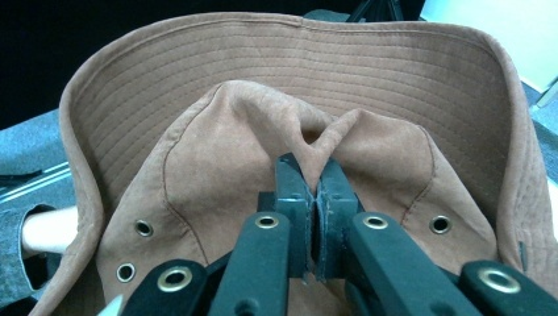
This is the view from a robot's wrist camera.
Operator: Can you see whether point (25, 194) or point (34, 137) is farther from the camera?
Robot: point (34, 137)
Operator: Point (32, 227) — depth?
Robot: 29.9 centimetres
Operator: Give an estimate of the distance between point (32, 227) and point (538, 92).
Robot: 174.8 centimetres
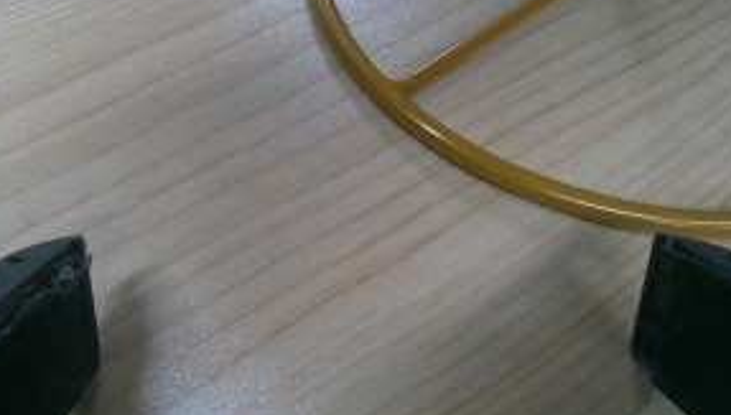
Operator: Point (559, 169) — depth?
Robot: 15.2 centimetres
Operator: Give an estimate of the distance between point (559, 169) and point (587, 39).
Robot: 4.9 centimetres
